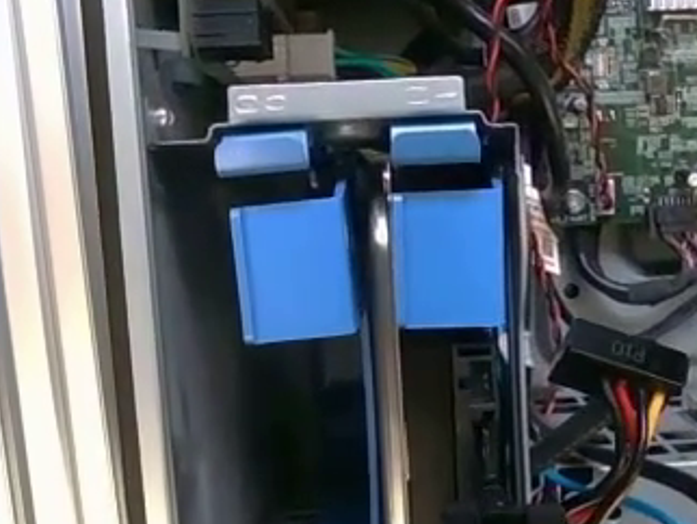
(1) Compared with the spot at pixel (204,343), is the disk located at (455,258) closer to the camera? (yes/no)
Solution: yes
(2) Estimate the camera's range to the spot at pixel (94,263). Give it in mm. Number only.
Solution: 334
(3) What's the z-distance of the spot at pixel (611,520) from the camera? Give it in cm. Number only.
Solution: 21.8
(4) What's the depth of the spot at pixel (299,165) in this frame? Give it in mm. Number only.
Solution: 159
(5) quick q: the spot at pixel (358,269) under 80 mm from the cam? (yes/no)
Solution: no
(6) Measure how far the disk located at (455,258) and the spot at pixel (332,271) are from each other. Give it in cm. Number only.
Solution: 2.3
